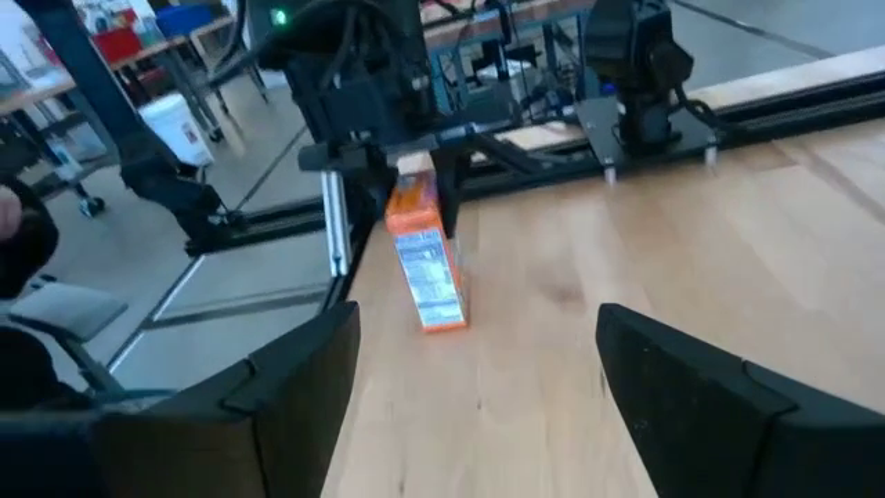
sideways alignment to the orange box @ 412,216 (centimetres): left 3.1
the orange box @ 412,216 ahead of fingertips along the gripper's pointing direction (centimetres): 21.3
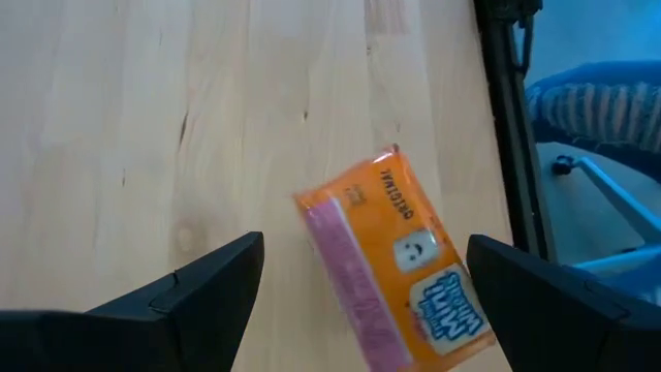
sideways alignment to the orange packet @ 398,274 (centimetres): right 1.0
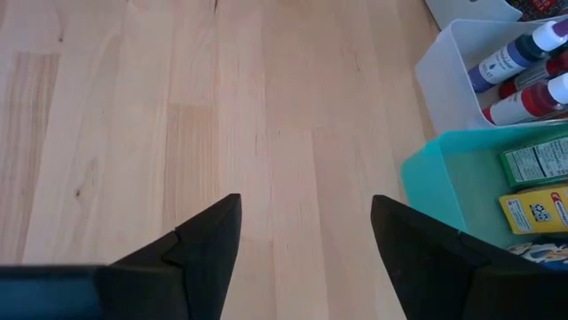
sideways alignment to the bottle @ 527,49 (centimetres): right 25.4
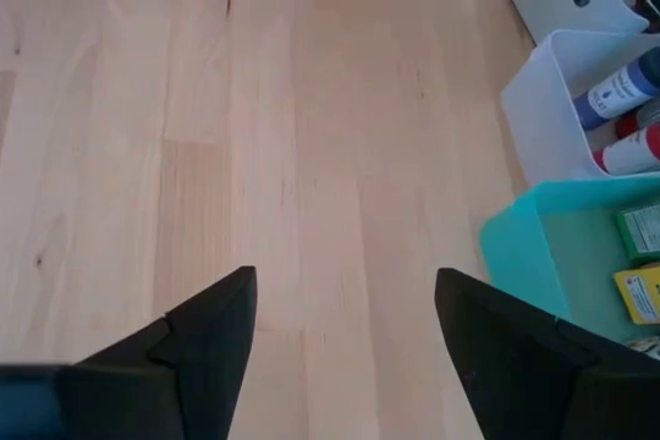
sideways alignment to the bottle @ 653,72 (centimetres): right 25.8
